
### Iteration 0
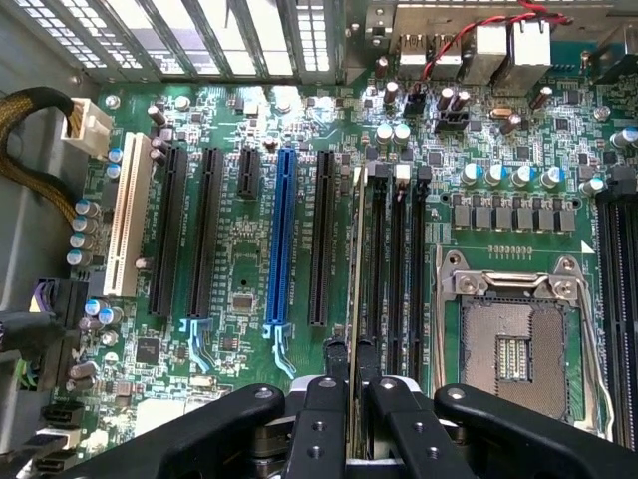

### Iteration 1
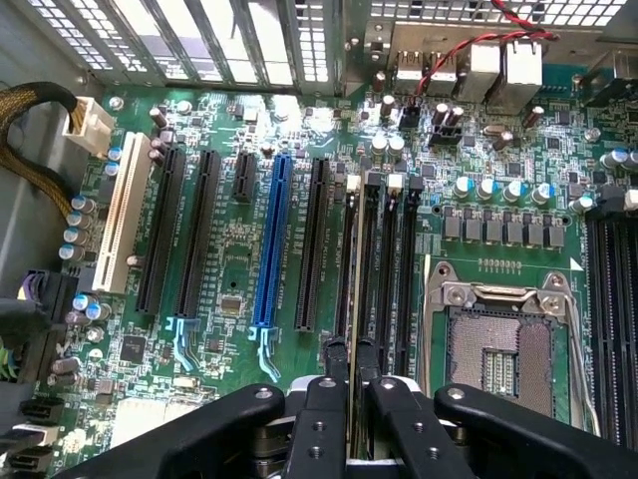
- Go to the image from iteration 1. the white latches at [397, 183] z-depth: 0.191 metres.
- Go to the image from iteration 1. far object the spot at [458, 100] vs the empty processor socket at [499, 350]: The spot at [458, 100].
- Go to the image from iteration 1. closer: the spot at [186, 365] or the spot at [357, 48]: The spot at [186, 365].
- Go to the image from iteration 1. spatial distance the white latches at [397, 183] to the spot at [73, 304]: 0.176 metres.
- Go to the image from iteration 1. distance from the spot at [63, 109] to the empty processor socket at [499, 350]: 0.258 metres.
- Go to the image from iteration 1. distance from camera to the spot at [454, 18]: 0.187 metres.
